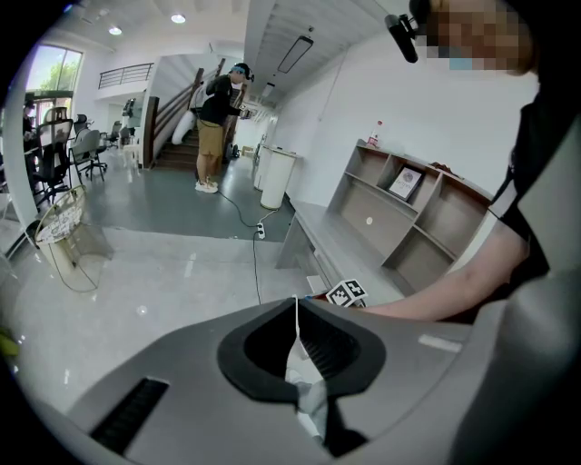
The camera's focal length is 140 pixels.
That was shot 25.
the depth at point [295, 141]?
2.21 metres.
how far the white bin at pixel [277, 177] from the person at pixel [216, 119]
1.04 metres.
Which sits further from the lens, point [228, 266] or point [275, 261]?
Point [275, 261].
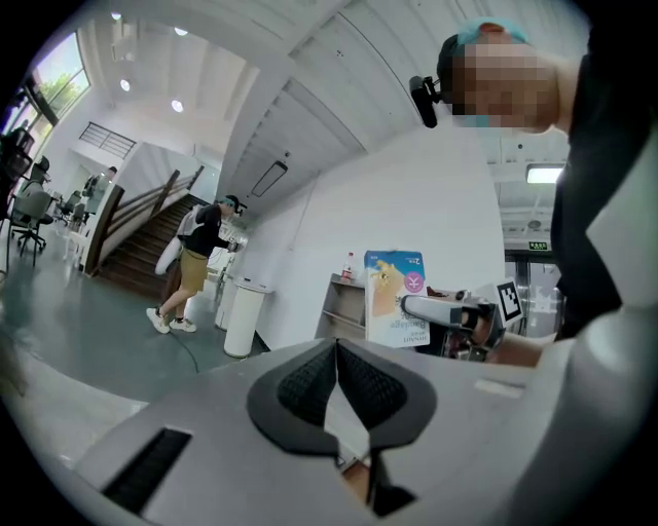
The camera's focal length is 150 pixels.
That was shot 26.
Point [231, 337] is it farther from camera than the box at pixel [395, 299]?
Yes.
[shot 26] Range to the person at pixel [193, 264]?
1.27 metres.
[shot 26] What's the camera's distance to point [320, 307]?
1.27 metres.
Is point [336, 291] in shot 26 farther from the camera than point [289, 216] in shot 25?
No.
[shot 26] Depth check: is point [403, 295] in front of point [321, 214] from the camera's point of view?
Yes.
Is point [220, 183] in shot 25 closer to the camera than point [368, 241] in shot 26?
No.
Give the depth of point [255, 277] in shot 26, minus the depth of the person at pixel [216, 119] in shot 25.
1.45 metres.
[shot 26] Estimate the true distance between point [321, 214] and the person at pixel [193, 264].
1.49 metres.
